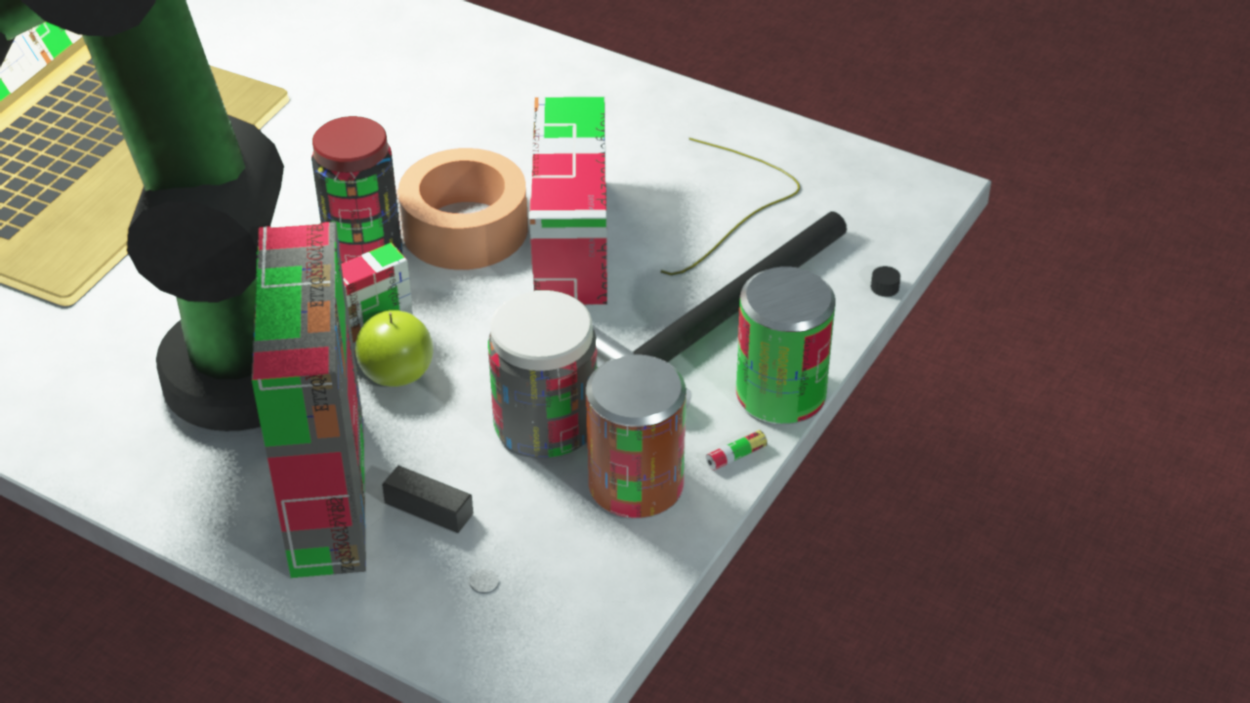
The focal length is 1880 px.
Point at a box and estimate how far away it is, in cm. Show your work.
Location: (310, 398)
Edges: (283, 225), (332, 574)
Apparent span = √((332 - 283)² + (574 - 225)²) = 352 px
Physical span ≈ 26.0 cm
Distance from the camera = focal length · physical span / apparent span = 1880 · 26.0 / 352 = 138.9 cm
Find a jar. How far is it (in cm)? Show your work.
Location: (541, 372)
Edges: (540, 291), (546, 456)
Apparent span = √((546 - 540)² + (456 - 291)²) = 165 px
Physical span ≈ 12.9 cm
Distance from the camera = focal length · physical span / apparent span = 1880 · 12.9 / 165 = 147.0 cm
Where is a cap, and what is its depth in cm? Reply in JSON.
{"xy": [885, 281], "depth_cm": 161.2}
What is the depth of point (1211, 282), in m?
2.903
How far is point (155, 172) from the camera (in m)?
1.357
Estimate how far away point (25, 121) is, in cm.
178.3
